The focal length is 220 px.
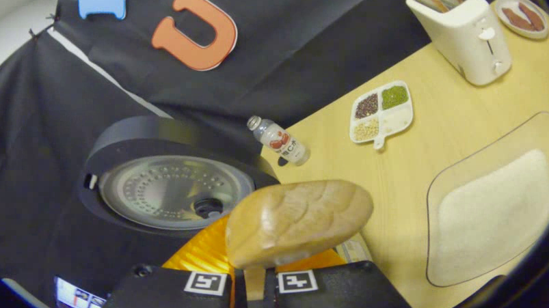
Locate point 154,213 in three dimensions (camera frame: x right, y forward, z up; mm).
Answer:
(-160, 260, -99)

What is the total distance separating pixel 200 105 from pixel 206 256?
797mm

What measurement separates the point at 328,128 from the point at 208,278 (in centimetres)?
59.8

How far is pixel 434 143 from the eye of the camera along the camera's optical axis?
1.088 feet

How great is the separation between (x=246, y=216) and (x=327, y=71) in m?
0.664

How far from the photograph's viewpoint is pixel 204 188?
0.841 feet

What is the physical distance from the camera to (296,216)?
74mm

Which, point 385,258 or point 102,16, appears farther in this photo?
point 102,16

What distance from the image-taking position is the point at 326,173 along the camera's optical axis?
520mm

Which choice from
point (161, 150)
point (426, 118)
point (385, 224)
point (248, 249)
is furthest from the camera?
point (426, 118)

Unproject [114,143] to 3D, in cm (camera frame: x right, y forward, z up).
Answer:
(-13.0, 14.5, 0.6)

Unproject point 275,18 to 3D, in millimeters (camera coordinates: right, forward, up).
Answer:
(16, 526, 442)

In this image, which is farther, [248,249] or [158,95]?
[158,95]

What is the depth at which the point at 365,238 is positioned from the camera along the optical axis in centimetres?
34.2

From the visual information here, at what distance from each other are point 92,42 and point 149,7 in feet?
1.209

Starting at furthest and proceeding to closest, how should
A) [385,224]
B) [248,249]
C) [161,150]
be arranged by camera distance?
[385,224] → [161,150] → [248,249]

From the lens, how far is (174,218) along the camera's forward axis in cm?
28.0

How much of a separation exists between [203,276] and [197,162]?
165 mm

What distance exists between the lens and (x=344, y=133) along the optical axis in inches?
21.83

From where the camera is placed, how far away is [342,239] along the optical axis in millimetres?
74

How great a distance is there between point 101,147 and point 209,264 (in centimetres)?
14.5

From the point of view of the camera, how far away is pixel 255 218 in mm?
79

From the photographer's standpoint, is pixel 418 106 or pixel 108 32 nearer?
pixel 418 106
